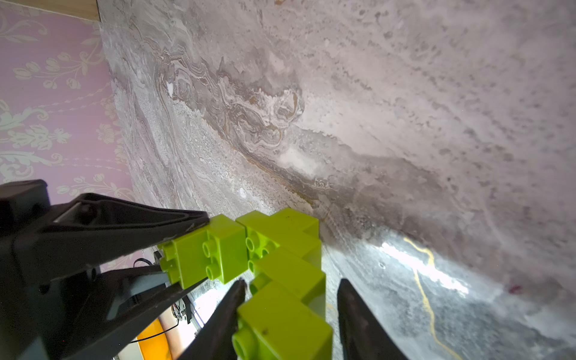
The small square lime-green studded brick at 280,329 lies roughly 2 cm from the fingertips.
